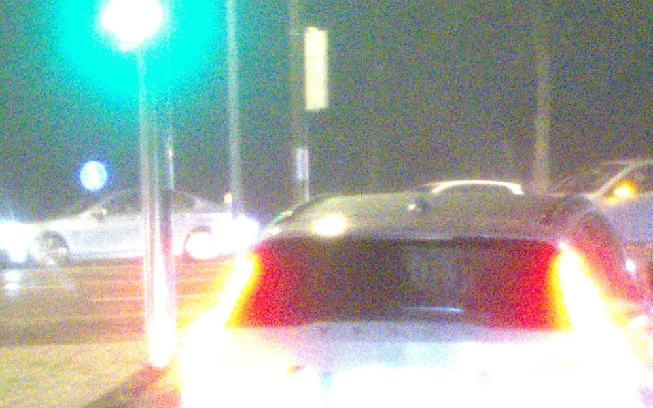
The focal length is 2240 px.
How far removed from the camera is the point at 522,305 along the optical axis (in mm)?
8188

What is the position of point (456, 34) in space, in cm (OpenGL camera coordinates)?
(305, 397, -5272)

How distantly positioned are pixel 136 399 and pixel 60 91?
47.0 m

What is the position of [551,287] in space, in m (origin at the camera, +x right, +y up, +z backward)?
(0.79, -0.29, -7.89)

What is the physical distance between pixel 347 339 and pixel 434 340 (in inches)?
12.3

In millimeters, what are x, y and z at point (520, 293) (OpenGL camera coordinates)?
(675, -311, -7811)

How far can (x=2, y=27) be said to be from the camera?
200 ft

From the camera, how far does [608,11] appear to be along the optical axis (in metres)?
52.7

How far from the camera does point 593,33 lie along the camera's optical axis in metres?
53.9

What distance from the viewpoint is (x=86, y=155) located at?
169 ft

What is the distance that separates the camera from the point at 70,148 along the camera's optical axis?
5130cm

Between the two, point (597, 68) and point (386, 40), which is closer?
point (597, 68)

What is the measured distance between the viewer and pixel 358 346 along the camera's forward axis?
7.68 m

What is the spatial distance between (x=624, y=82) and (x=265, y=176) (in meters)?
23.7

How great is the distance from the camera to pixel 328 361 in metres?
7.69

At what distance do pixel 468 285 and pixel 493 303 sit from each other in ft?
1.05

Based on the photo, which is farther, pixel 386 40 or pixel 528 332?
pixel 386 40

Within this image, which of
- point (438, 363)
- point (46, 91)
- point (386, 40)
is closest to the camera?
point (438, 363)

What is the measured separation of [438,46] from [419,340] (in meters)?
45.1

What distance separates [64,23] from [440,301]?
180 ft

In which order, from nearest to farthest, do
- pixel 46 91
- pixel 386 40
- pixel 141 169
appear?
pixel 141 169
pixel 46 91
pixel 386 40

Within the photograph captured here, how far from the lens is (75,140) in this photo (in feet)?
169

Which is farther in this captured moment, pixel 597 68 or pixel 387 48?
pixel 387 48
